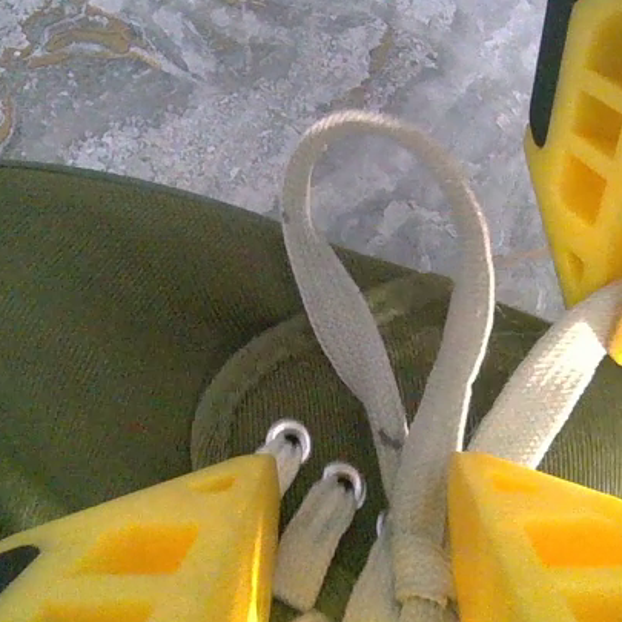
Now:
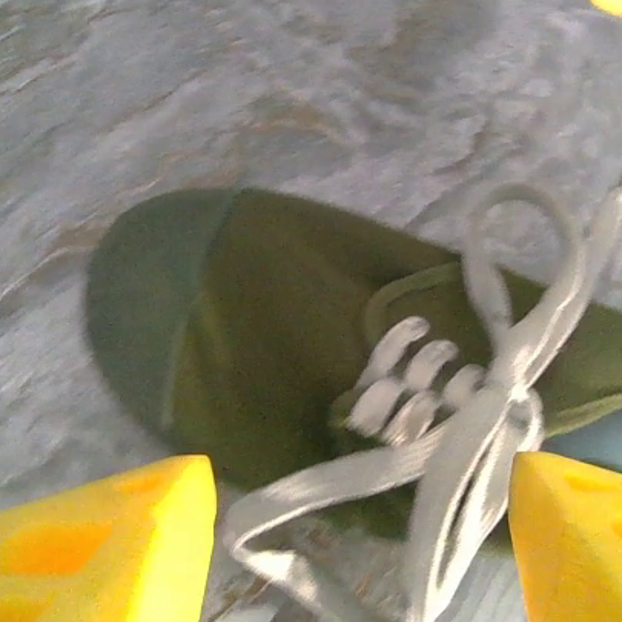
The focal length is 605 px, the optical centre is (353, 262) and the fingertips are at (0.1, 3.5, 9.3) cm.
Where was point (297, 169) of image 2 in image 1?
[106, 120]
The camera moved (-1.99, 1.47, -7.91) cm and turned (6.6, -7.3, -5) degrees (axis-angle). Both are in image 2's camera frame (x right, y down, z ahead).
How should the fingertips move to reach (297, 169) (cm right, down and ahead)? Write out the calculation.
Match in image 1: (106, 120)
Lens distortion: small
Without the rotation = (106, 120) rotated by (-6.6, 7.3, 5) degrees = (205, 180)
Shift in x = 205 − 297 = -92 px
Pixels from centre = 205 − 353 = -148 px
Depth = (focal length × move right − pixels from centre × move ahead) / shift = (605 × (-1.99) − (-148) × (-7.91)) / (-92) = (-1203.95 − 1170.68) / (-92) = -2374.63 / (-92) = 25.8 cm
Right of the camera = (x − centre x) × depth / focal length = (297 − 353) × 25.8 / 605 = -2.4 cm
Down from the camera = (y − centre y) × depth / focal length = (169 − 262) × 25.8 / 605 = -4.0 cm
From the fingertips = (right, down, depth) − fingertips = (-2.4, -4.0, 25.8) − (0.1, 3.5, 9.3) = (-2.5, -7.5, 16.5) cm
Between the fingers? no
